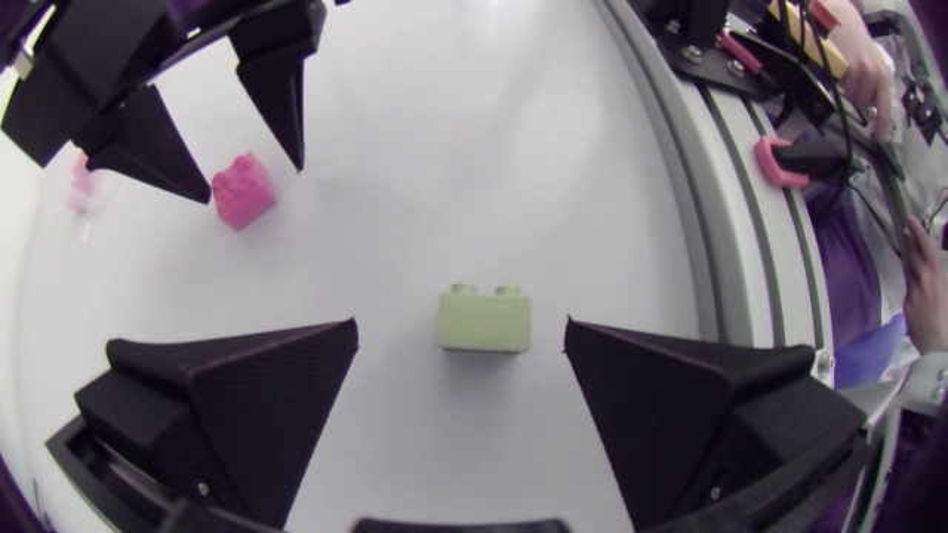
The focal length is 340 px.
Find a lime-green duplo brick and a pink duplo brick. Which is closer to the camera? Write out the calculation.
Lime-green duplo brick: pixel (482, 319), depth: about 11.1 cm
Pink duplo brick: pixel (242, 185), depth: about 15.2 cm
Compare the depths: 11.1 < 15.2
Answer: lime-green duplo brick
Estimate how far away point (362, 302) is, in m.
0.147
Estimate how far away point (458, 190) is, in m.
0.166
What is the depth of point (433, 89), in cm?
19.4
